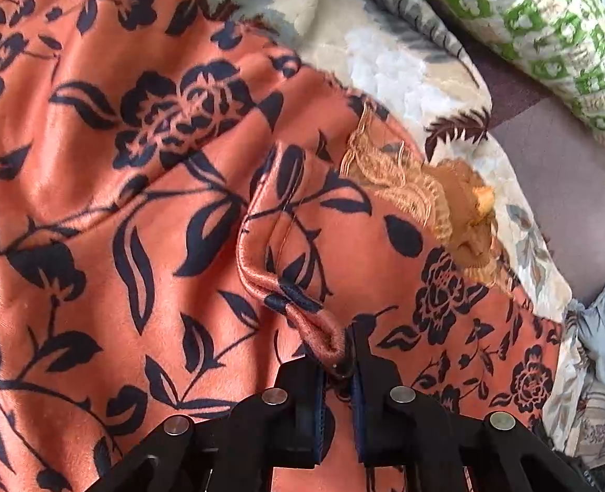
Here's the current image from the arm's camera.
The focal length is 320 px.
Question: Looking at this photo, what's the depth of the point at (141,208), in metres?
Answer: around 0.124 m

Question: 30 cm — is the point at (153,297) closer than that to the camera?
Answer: yes

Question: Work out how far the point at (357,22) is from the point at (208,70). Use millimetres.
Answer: around 175 mm

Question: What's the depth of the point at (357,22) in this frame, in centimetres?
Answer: around 24.7 cm

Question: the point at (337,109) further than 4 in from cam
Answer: yes

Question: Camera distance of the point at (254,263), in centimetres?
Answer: around 13.4 cm

